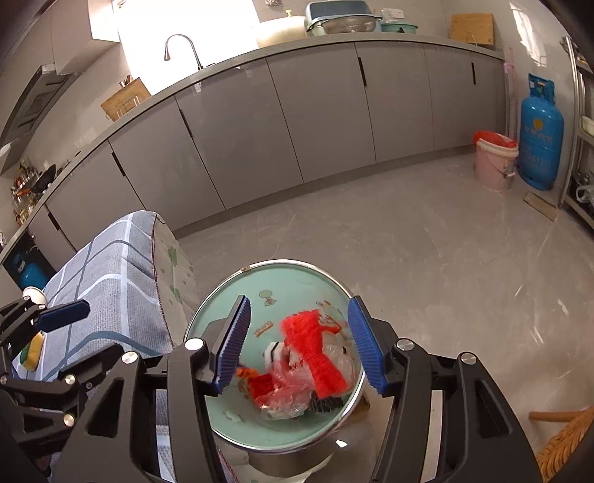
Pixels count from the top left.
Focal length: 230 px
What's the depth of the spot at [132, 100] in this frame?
96.4 centimetres
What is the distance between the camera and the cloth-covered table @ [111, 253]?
26.9 centimetres
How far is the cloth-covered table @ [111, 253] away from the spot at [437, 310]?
78.1 centimetres
